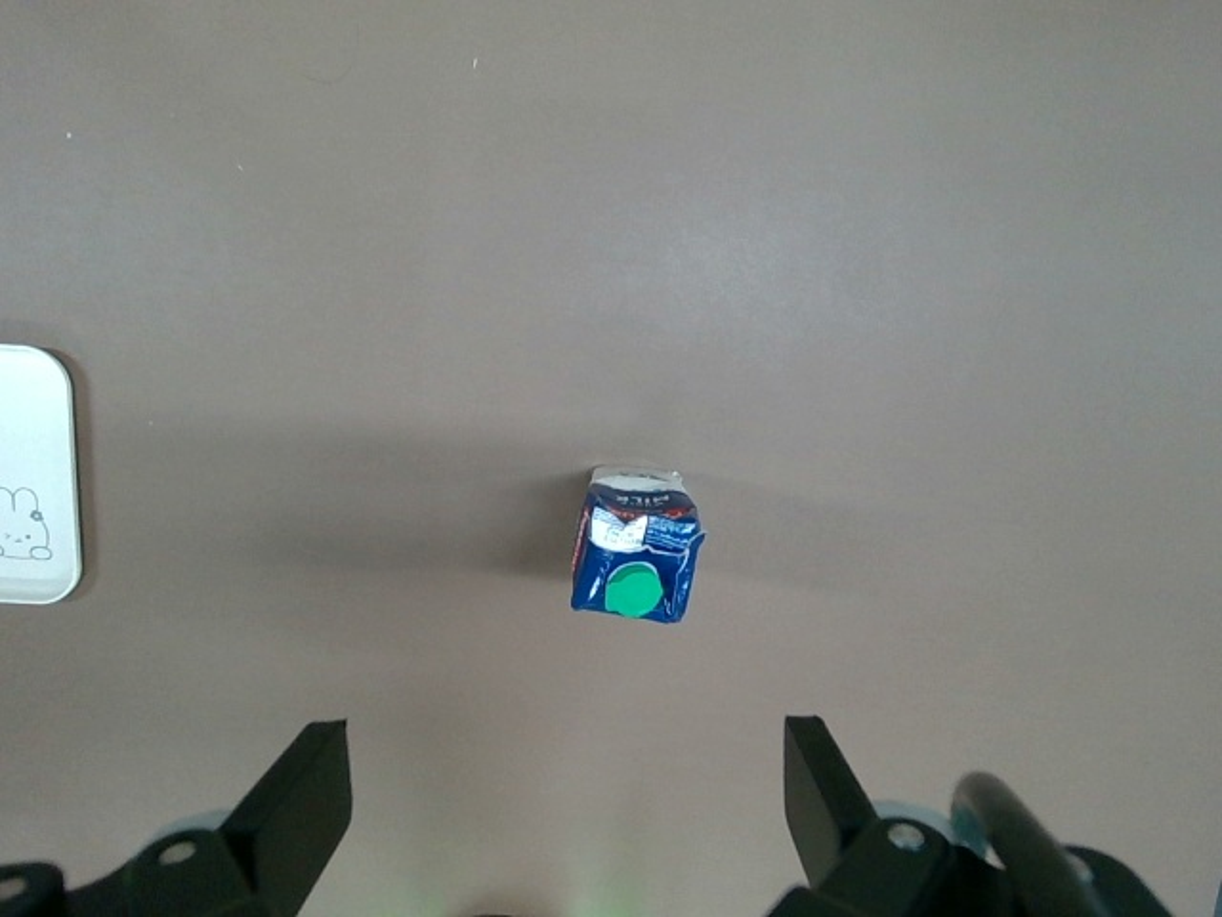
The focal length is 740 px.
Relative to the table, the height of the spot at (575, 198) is 0.0 centimeters.
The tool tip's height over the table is 46.3 centimeters.
